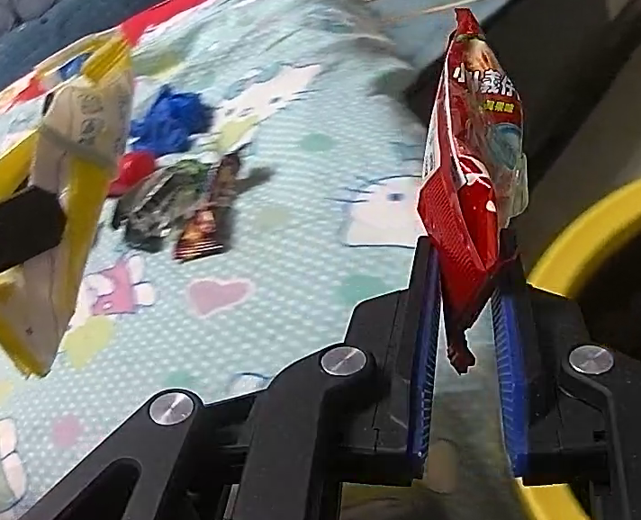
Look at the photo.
How far away does the red snack packet at (472, 138) sit from the point where this was shot? Tell me briefly.
Answer: Close to 0.118 metres.
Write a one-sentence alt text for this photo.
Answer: A black gripper holds a piece of packaging above a pale, cartoon-patterned cover scattered with crumpled wrappers, with a round yellow rim at the right.
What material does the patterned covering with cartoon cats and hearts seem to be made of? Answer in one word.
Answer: Fabric
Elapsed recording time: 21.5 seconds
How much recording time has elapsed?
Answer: The elapsed recording time is 21.5 seconds.
I want to know how far the spot at (401, 200) is from the camera. Answer in a sentence.
Answer: The depth is 0.286 metres.
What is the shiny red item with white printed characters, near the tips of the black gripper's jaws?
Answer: A snack packet
